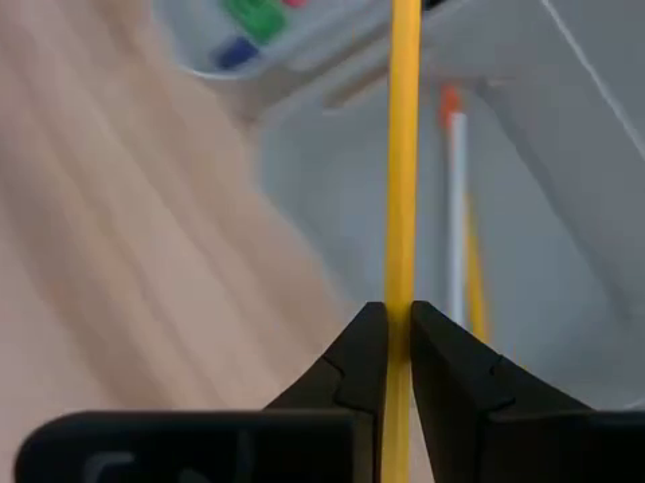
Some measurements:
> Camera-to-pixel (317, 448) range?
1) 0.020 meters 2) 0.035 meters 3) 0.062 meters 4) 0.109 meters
2
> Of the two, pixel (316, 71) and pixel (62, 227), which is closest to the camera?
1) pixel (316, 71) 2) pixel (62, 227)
1
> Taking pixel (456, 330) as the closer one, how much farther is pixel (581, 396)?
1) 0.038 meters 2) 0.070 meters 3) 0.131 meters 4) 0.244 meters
3
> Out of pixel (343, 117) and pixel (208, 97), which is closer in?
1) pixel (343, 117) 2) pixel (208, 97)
1
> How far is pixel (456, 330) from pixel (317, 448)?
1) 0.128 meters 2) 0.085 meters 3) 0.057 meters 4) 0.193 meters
3
